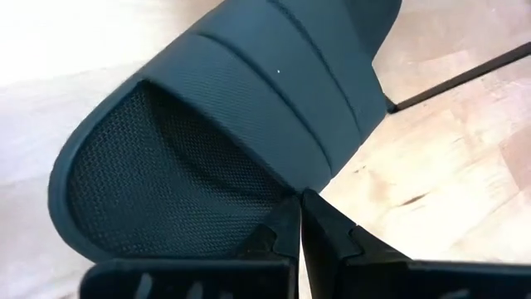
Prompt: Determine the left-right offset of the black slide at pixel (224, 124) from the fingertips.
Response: Best guess: 26 millimetres to the left.

